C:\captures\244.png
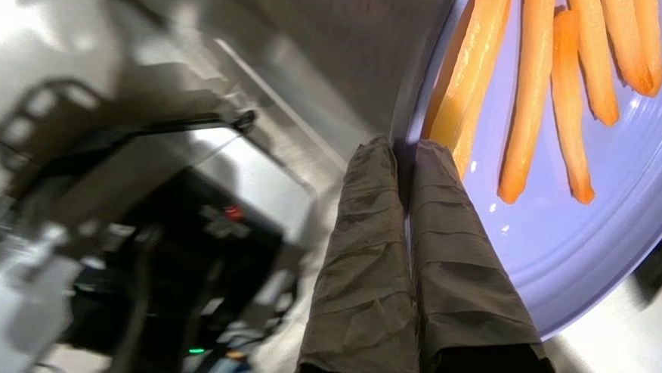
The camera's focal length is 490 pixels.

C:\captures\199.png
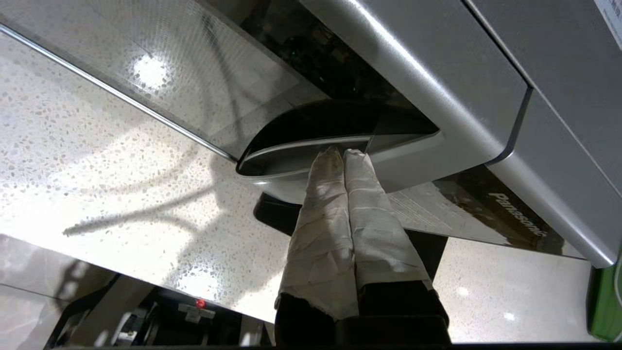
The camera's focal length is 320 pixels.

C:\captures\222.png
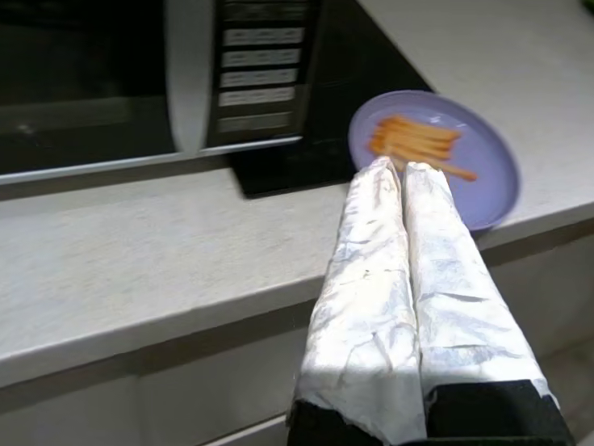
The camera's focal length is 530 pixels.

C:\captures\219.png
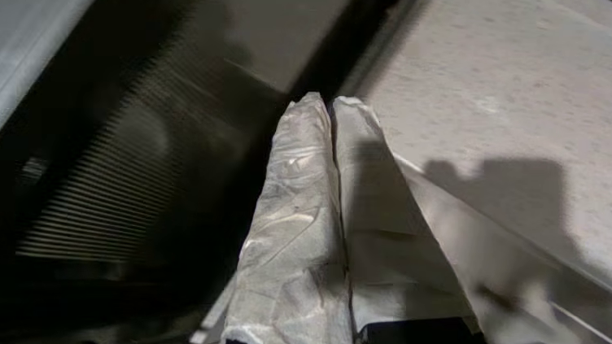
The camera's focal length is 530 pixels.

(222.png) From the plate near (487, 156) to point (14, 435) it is 20.9 in.
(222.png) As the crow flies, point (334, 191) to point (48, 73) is 10.3 in.
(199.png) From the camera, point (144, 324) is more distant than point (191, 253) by 21.8 in.
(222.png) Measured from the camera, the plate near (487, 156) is 23.5 in away.
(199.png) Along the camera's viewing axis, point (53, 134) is 10.9 in out.
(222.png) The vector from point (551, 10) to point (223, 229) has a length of 33.2 in.
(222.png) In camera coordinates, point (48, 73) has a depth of 15.6 in.
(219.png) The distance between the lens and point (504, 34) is 15.7 in.
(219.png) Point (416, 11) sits 16.2 in from the camera.
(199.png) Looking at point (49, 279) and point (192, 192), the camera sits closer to point (192, 192).
